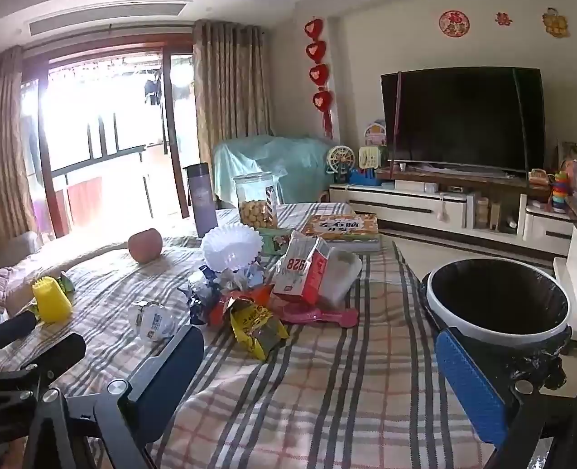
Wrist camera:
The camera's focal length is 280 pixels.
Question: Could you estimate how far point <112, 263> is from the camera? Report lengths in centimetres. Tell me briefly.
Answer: Looking through the camera, point <112, 263> is about 61.6 cm away.

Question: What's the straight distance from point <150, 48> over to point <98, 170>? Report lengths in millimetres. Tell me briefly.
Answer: Point <150, 48> and point <98, 170> sit about 1616 mm from each other.

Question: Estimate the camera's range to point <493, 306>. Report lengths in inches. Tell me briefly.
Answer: From where the picture was taken, point <493, 306> is about 13.0 in away.

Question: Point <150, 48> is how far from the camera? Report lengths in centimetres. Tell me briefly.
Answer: The distance from the camera to point <150, 48> is 215.7 cm.

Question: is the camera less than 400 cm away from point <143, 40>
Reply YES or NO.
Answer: YES.

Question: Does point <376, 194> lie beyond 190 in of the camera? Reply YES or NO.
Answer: NO.

